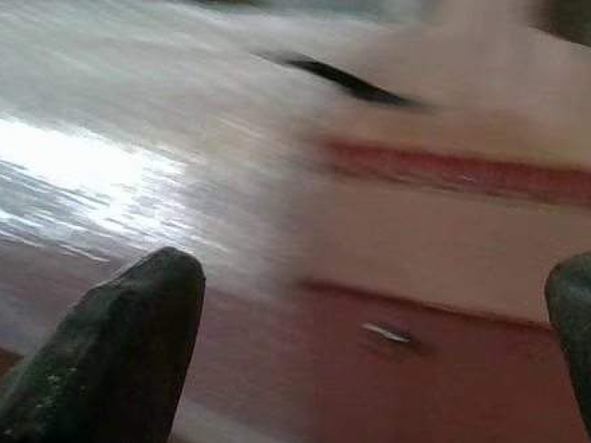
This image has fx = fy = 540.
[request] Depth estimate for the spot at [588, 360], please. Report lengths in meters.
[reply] 0.081 m or so.
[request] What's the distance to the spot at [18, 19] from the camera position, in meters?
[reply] It's roughly 0.385 m from the lens.
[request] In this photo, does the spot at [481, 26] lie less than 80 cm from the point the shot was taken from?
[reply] yep
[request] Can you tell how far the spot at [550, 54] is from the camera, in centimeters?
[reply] I'd estimate 32.5 cm.
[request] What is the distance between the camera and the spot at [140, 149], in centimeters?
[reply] The camera is 25.4 cm from the spot at [140, 149].
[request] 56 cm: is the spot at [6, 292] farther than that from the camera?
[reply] nope
